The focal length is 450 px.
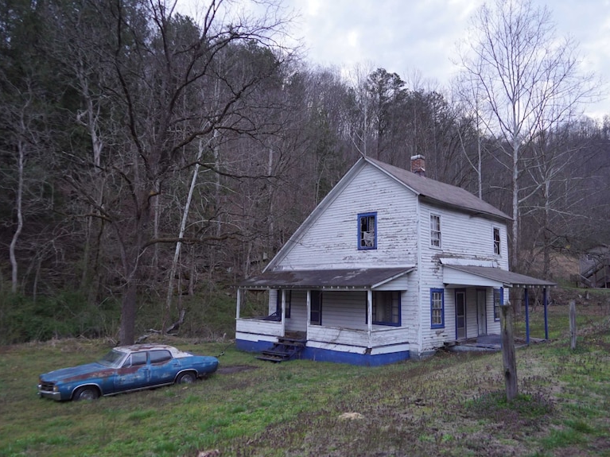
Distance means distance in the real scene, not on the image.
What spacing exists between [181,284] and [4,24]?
16347mm

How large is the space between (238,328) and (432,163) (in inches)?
1028

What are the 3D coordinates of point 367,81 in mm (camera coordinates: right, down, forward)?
(5640, -13207, 40754)

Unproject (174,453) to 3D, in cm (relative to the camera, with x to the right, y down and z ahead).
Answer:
(-185, 320, 643)

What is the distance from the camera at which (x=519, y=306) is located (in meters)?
33.1

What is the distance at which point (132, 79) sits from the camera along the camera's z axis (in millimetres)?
17039

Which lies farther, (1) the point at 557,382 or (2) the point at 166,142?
(2) the point at 166,142

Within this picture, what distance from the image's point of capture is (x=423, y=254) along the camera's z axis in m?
17.3

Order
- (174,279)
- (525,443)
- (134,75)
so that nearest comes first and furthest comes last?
(525,443), (134,75), (174,279)

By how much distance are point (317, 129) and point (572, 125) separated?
61.6 ft

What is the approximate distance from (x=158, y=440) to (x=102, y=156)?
2209 centimetres

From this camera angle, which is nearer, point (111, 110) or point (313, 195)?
point (111, 110)

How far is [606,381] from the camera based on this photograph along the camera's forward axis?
29.1 feet

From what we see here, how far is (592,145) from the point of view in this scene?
35.4 meters

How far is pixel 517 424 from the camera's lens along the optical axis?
6307 mm

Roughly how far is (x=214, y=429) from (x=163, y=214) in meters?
22.5

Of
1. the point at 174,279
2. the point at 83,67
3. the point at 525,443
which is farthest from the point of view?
the point at 174,279

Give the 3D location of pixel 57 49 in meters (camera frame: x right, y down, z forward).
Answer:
(-9.03, -6.53, 16.51)

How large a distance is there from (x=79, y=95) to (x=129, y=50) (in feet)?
18.5

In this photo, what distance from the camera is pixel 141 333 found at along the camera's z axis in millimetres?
22295

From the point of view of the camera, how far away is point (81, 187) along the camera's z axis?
64.2ft

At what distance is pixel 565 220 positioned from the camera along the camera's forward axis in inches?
1346

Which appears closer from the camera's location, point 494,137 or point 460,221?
point 460,221
